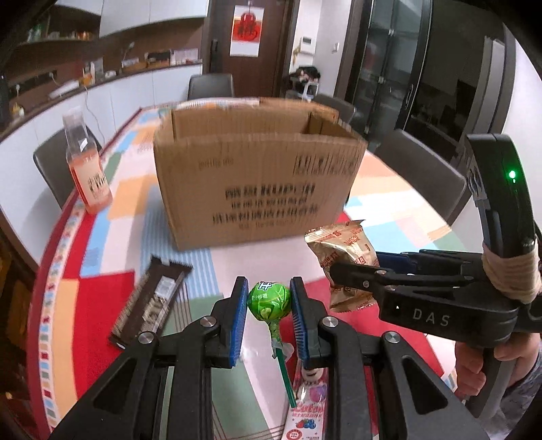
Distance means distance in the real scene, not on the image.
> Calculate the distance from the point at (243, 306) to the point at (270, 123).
29.3 cm
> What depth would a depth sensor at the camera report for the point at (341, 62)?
140.1 cm
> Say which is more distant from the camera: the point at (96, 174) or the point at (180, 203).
The point at (96, 174)
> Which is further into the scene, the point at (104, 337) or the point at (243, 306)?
The point at (104, 337)
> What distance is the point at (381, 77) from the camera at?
118.2 cm
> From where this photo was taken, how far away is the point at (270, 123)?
30.3 cm
